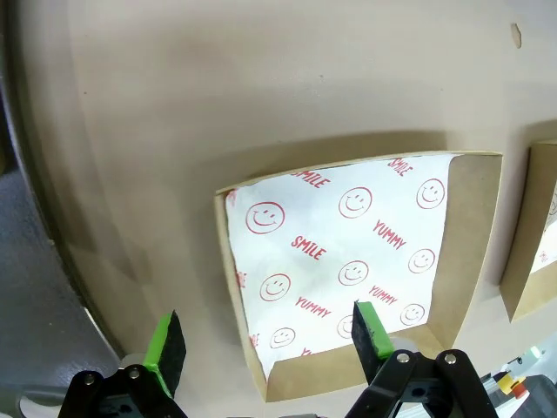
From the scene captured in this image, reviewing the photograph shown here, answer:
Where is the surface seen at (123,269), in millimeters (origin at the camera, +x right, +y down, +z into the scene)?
(-81, 29, 157)

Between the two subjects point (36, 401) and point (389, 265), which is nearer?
point (389, 265)

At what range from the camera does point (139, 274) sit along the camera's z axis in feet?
0.52

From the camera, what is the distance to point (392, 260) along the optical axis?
0.574ft

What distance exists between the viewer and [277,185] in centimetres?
13.9

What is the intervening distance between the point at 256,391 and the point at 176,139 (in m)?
0.19

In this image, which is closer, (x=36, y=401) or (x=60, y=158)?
(x=60, y=158)

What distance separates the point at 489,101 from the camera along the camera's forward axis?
0.14 meters

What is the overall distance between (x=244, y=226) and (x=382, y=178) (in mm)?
71

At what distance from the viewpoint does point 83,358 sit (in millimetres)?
177

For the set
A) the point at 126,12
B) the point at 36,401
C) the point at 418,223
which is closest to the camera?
the point at 126,12

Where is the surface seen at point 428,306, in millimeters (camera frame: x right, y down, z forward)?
(109, 64, 196)

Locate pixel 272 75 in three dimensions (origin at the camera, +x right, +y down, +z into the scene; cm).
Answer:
(0.0, -6.1, 12.8)

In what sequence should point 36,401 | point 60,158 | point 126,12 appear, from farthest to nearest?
point 36,401 → point 60,158 → point 126,12

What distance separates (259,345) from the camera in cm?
17.7

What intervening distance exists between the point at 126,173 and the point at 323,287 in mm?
122

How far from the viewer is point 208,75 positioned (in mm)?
124

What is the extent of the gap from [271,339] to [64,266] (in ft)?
0.42

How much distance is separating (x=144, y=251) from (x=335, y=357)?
0.14 m

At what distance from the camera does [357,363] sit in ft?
0.63

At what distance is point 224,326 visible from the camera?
184mm

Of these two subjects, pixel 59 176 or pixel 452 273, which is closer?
pixel 59 176

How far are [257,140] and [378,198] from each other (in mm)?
68
